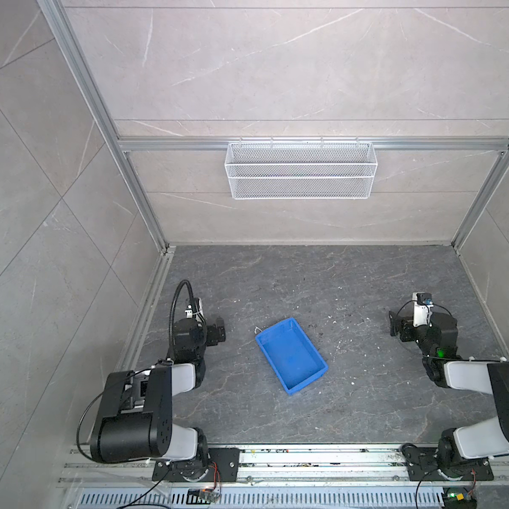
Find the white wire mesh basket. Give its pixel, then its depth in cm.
(271, 167), 92.8 cm
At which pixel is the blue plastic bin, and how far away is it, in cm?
(286, 347), 94.1 cm
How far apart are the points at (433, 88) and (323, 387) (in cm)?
87.7
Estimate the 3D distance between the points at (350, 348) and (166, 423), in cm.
60.4
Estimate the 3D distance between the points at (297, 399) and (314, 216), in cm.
64.5
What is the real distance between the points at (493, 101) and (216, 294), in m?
1.03
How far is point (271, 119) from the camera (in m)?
0.90
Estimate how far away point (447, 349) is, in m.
0.73
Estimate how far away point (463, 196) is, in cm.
111.4
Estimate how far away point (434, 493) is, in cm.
71.9
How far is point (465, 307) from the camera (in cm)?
105.2
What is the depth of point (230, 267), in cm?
116.5
